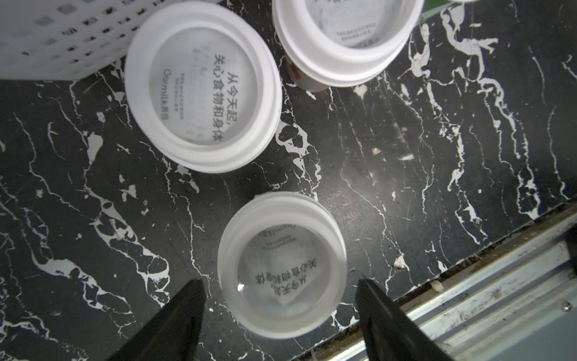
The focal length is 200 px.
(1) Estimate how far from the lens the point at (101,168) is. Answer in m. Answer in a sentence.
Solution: In this image, the depth of the point at (101,168) is roughly 0.159 m.
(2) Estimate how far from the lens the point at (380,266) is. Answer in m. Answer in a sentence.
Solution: In this image, the depth of the point at (380,266) is roughly 0.192 m.
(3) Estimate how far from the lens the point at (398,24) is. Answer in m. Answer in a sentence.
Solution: In this image, the depth of the point at (398,24) is roughly 0.097 m.
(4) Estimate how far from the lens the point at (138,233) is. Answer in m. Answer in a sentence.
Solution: In this image, the depth of the point at (138,233) is roughly 0.168 m.
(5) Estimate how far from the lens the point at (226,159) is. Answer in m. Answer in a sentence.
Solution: In this image, the depth of the point at (226,159) is roughly 0.098 m.
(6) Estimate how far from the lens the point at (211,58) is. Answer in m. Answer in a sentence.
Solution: In this image, the depth of the point at (211,58) is roughly 0.095 m.
